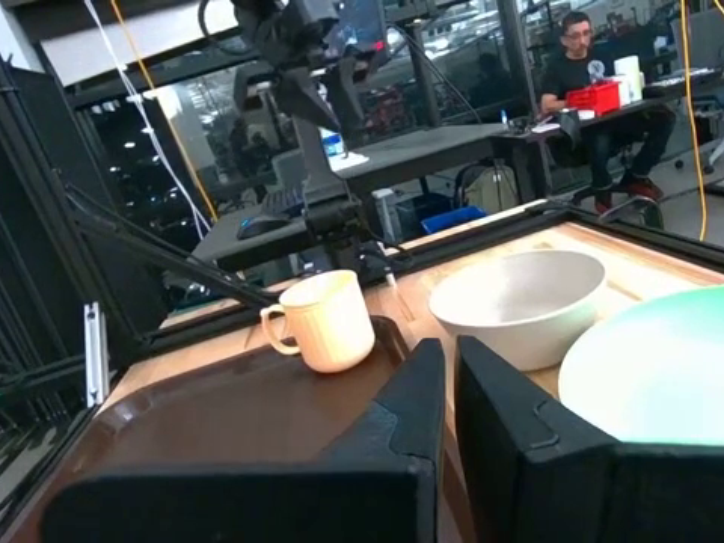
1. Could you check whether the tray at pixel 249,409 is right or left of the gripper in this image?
Left.
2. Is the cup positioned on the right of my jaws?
No.
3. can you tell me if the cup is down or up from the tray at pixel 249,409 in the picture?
Up.
